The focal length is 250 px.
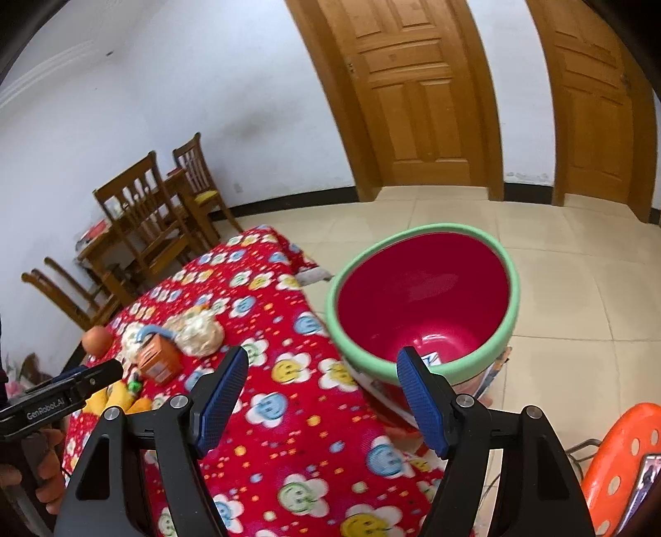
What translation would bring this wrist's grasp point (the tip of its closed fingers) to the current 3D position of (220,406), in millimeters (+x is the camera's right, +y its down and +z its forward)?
(-37, 6, -53)

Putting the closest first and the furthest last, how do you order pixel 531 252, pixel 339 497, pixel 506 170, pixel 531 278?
1. pixel 339 497
2. pixel 531 278
3. pixel 531 252
4. pixel 506 170

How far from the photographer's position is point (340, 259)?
1.325 m

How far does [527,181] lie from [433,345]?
1.357 metres

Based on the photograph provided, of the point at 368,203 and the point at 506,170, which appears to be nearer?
the point at 506,170

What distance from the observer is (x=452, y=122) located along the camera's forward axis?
48.09 inches

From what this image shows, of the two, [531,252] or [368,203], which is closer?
[531,252]

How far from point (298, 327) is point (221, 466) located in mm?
164

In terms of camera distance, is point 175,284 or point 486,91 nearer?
point 175,284

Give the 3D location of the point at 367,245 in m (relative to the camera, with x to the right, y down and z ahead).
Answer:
(0.229, -0.200, 1.340)

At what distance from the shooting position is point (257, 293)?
13.26 inches

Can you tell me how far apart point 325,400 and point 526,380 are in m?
0.744

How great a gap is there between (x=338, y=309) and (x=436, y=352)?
25.2 centimetres

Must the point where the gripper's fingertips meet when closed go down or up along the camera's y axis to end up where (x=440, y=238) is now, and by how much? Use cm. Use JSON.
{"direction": "up", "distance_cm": 10.5}

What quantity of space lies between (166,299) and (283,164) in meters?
1.632

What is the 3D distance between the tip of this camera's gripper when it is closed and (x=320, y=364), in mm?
101

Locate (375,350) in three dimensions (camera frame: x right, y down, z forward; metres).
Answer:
(0.094, 0.126, 0.459)

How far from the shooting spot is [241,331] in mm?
289

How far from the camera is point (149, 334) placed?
27.1 centimetres

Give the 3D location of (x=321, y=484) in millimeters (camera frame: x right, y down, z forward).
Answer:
(-2, 143, 140)

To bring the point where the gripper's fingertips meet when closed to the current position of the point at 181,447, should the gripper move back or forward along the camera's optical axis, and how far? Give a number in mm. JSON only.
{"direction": "back", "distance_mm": 79}

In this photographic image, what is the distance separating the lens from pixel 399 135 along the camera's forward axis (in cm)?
146.4

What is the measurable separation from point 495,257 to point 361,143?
1519 mm

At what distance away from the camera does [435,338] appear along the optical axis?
476 millimetres

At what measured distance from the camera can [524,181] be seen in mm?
1075

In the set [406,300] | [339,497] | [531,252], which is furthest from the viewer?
[531,252]

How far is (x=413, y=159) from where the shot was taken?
5.053ft
